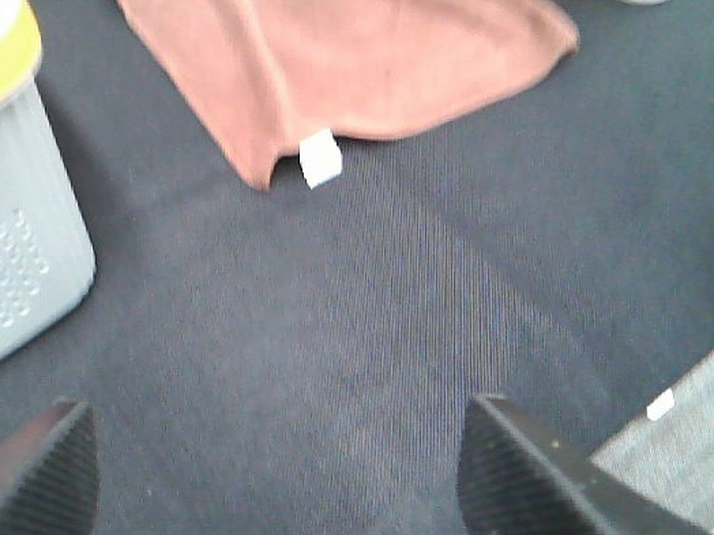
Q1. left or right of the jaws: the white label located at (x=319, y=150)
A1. right

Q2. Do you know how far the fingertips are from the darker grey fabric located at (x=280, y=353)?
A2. 0.278 m

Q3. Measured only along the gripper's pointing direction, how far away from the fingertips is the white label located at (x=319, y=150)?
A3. 0.382 m

